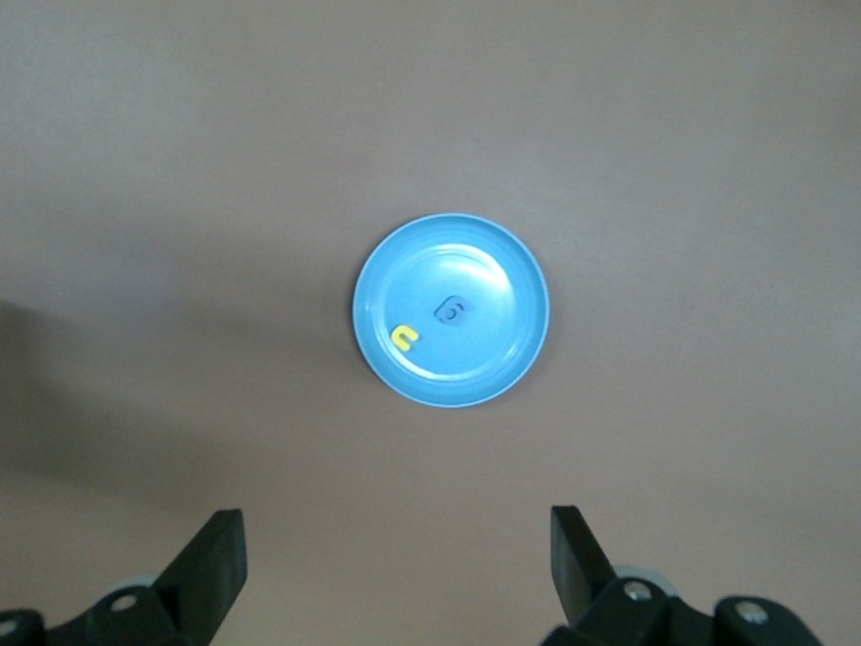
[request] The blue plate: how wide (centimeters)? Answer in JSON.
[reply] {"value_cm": 19.7}
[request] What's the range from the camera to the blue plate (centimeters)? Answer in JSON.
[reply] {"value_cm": 53.9}
